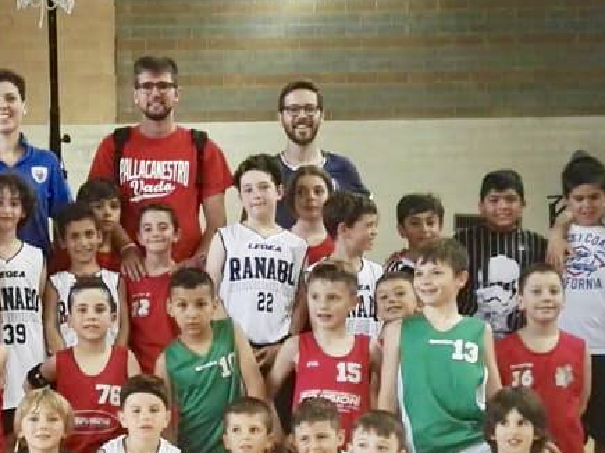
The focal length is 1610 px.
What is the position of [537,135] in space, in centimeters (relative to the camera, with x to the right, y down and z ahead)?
(285, -113, 2077)

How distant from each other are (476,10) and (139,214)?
14.3m

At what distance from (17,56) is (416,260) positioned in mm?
13481

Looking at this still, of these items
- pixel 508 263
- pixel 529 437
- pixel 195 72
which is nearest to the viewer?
pixel 529 437

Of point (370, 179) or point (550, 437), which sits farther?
point (370, 179)

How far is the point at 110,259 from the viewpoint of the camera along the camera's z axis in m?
6.97

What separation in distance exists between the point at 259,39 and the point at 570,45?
12.8 feet

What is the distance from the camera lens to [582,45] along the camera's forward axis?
20.9 m

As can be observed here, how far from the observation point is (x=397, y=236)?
20.8 metres

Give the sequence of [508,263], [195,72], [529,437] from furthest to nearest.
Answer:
[195,72], [508,263], [529,437]

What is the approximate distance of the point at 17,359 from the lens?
21.4 ft

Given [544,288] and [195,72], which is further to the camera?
[195,72]

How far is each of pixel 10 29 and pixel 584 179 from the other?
1331 centimetres

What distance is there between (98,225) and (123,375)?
2.31 ft

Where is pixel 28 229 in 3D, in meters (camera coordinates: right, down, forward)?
(-1.17, 0.02, 6.86)

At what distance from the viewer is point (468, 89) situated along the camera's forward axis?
2064cm

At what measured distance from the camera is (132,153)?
7329 mm

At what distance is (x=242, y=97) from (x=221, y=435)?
13.9 metres

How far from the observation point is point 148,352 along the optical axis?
668cm

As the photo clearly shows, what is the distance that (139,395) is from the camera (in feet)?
19.0

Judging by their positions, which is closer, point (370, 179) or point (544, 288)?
point (544, 288)

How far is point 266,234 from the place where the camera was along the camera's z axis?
676 cm

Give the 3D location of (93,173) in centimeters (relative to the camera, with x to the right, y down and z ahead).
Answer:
(-94, -24, 727)
